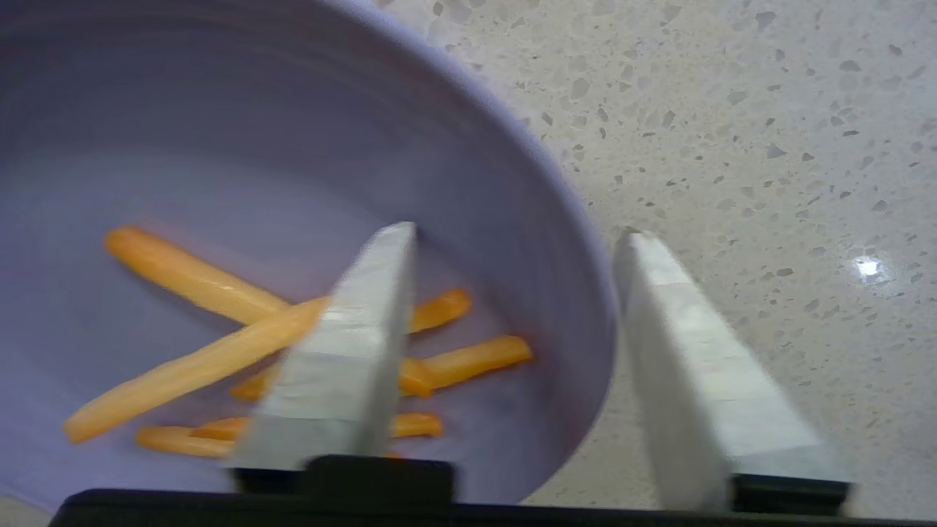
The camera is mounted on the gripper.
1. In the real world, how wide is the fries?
About 0.012 m
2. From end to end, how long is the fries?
About 0.047 m
